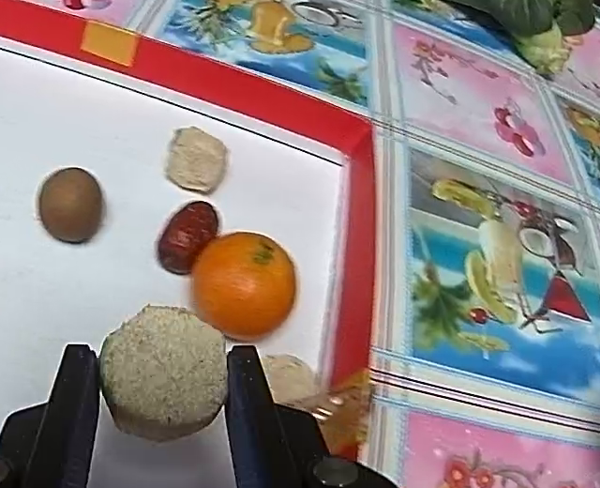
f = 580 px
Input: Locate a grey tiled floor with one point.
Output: not visible
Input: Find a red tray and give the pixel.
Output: column 243, row 89
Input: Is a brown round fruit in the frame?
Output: yes
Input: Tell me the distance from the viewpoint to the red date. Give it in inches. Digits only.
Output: 7.4
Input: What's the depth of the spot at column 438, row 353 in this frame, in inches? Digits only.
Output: 8.7
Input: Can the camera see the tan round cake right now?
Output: yes
